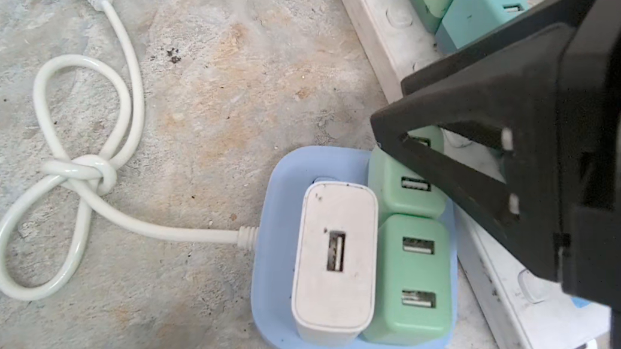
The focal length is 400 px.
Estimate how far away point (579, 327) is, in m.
0.190
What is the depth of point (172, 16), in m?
0.264
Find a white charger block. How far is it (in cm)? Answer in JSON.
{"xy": [332, 297], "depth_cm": 14.3}
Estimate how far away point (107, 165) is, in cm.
21.5
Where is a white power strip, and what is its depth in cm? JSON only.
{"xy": [540, 325], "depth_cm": 18.7}
